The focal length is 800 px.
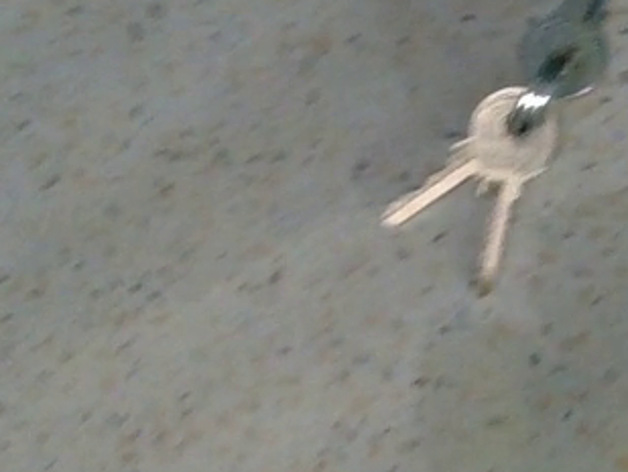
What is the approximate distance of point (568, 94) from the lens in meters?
0.153

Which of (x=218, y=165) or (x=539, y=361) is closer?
(x=539, y=361)

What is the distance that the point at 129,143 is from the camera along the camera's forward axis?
18.8 cm

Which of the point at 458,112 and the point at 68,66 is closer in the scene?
the point at 458,112

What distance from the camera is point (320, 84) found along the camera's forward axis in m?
0.172

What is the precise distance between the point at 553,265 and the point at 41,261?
0.388 feet

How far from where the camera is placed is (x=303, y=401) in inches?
6.76

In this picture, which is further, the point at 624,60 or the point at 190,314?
the point at 190,314

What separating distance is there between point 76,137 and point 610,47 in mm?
120

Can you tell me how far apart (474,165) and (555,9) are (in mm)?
35

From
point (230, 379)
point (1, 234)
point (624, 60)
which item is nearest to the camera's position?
point (624, 60)

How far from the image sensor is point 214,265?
180 mm

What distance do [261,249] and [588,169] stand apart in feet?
0.233

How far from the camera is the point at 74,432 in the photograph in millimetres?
192

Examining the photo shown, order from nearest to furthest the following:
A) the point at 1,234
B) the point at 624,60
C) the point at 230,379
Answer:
the point at 624,60 < the point at 230,379 < the point at 1,234

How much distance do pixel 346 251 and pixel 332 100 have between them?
32mm

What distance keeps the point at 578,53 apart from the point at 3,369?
0.150 m

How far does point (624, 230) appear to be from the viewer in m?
0.149

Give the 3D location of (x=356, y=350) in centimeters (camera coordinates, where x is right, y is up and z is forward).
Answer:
(0.9, -2.4, 16.8)

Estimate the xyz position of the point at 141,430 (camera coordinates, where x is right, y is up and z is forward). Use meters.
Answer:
(-0.039, -0.044, 0.185)

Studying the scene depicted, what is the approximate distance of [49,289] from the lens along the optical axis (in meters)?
0.194

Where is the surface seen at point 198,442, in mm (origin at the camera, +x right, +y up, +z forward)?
(-26, -46, 180)

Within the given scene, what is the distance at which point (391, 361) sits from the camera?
6.50 inches
